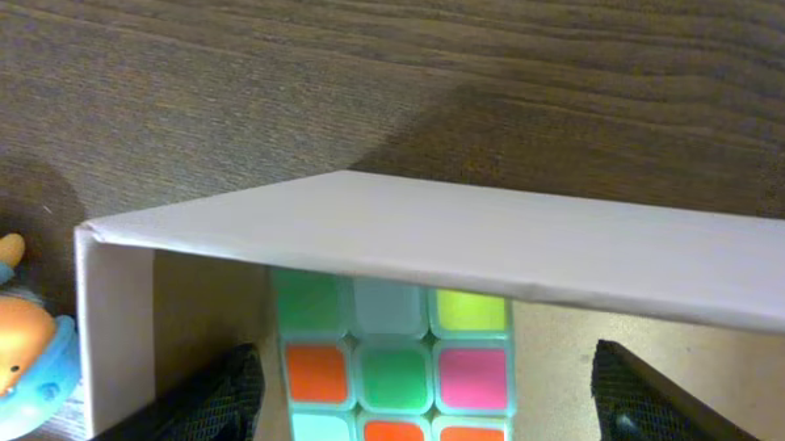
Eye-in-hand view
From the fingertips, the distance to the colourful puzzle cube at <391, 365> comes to 10 millimeters.
